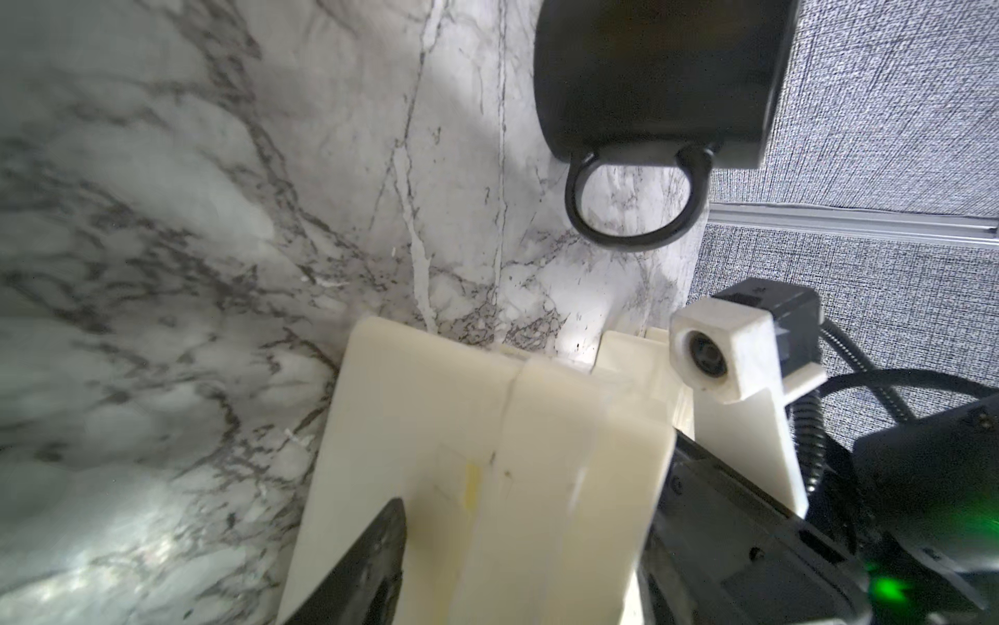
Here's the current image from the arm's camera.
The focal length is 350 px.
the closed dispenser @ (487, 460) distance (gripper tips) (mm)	22
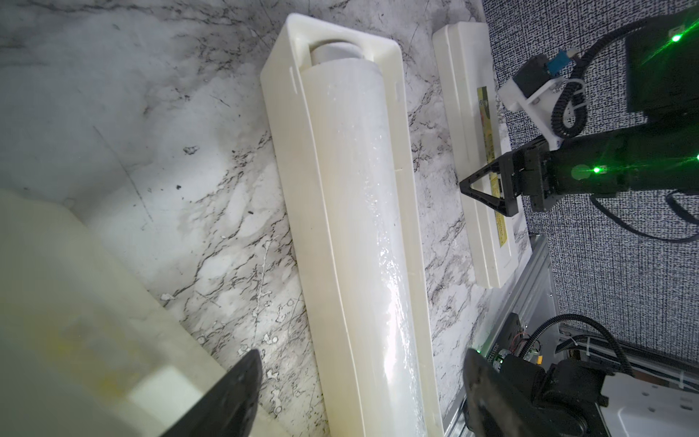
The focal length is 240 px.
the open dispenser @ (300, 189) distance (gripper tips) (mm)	106
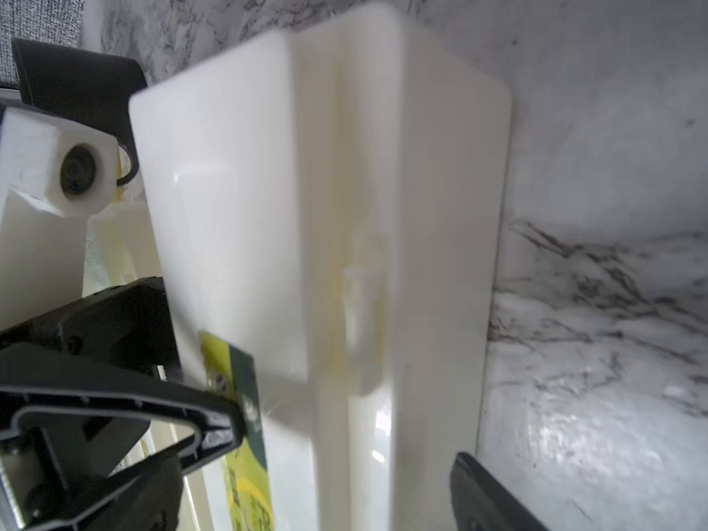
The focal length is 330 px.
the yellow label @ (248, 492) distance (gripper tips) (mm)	42
